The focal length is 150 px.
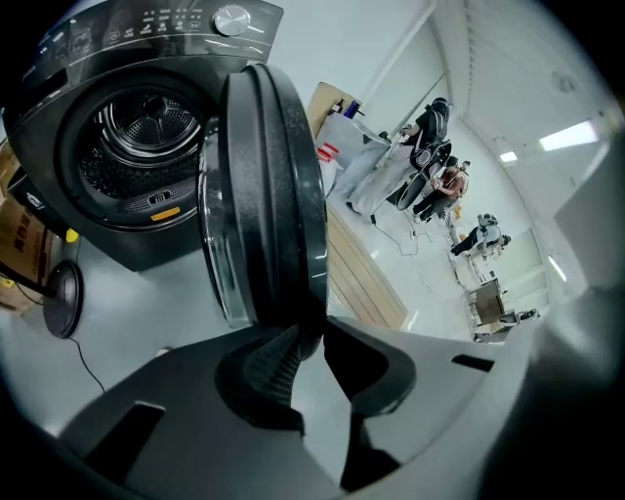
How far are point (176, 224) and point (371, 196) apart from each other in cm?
163.1

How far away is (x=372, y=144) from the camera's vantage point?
3.371ft

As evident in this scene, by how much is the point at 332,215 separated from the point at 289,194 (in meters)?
1.341

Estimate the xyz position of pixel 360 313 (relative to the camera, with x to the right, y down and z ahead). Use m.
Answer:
(0.316, 0.436, 0.896)

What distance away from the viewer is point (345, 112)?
107.9cm

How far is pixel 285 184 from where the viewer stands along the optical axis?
0.256ft

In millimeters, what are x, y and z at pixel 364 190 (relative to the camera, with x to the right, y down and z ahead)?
(579, -637, 1532)

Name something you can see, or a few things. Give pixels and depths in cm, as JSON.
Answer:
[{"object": "door", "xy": [263, 195], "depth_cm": 7.8}]

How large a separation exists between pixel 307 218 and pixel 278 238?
0.020 metres

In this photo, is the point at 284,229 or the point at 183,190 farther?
the point at 183,190

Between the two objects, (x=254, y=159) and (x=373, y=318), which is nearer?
(x=254, y=159)

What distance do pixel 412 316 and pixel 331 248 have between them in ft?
4.077

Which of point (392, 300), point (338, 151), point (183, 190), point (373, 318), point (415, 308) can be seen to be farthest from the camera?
point (415, 308)

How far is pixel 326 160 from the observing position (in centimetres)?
67.7

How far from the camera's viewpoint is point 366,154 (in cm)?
113.1

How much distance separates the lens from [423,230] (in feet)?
7.995

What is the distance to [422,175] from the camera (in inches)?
46.29

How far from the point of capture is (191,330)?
0.474m
